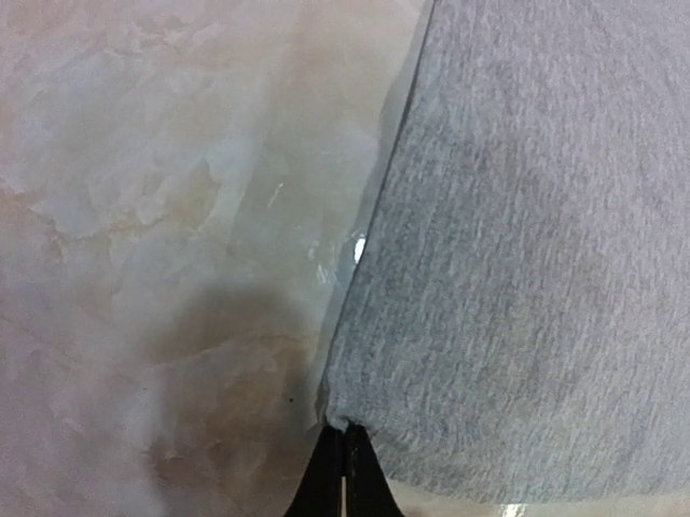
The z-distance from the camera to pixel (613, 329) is 10.8 cm.
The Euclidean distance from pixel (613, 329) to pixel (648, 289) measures 2.7 cm.
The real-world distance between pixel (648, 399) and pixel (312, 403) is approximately 13.5 cm.
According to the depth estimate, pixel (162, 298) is 9.7 cm from the camera.
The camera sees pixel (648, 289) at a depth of 11.2 cm.
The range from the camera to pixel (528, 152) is 11.4 cm.
